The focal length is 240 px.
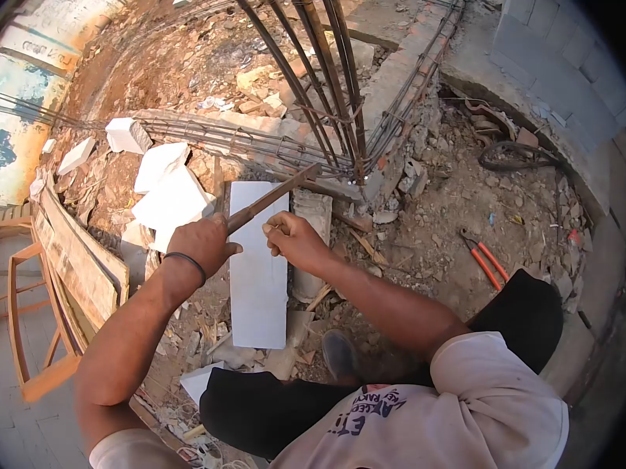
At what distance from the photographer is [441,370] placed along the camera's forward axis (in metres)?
0.238

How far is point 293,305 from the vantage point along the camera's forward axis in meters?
0.954

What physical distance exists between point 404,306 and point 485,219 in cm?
49.4

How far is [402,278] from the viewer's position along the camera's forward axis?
2.228 ft

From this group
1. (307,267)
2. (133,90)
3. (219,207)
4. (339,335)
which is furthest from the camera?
(133,90)

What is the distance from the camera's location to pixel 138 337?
0.196m

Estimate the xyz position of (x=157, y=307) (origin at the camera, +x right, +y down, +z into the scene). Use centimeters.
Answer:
(-18.2, 8.6, 23.0)

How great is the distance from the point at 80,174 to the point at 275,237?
6.361 ft

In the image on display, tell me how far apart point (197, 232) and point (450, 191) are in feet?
2.314

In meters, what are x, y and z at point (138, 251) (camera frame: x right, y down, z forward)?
(-0.776, 0.070, 0.863)

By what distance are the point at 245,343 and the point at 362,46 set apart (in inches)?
48.34

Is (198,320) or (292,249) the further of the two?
(198,320)

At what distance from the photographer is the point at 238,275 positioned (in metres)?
0.774

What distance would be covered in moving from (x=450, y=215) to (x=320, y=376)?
663 mm

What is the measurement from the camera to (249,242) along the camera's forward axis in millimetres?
778

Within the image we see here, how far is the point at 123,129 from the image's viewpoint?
0.729 metres

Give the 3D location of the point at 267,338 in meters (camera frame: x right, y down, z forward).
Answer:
(-0.158, 0.372, 0.791)

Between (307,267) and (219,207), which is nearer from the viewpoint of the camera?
(307,267)

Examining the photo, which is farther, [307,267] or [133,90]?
[133,90]

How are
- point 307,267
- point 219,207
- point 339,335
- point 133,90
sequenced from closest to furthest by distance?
1. point 307,267
2. point 339,335
3. point 219,207
4. point 133,90

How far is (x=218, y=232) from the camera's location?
1.087 ft

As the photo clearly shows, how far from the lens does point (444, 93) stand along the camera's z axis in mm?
757

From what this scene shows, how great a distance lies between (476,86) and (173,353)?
5.722 feet
